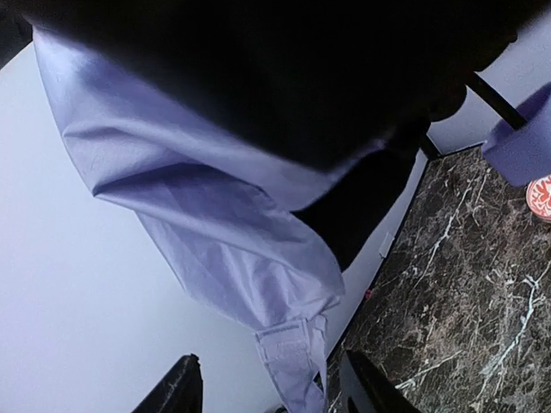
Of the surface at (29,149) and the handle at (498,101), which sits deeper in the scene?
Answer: The surface at (29,149).
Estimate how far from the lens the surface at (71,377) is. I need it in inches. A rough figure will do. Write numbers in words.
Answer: Sixteen inches.
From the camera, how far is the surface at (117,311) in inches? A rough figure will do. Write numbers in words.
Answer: Nineteen inches.
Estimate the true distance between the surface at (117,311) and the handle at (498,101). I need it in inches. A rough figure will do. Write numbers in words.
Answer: Twenty-three inches.
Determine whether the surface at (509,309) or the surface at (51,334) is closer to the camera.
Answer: The surface at (509,309).
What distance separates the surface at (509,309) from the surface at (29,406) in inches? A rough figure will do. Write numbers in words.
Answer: Thirty-three inches.
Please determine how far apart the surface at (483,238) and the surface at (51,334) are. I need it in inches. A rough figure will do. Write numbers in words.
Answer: Thirty-two inches.
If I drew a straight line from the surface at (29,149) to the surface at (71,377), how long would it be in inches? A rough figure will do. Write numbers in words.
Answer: Seventeen inches.
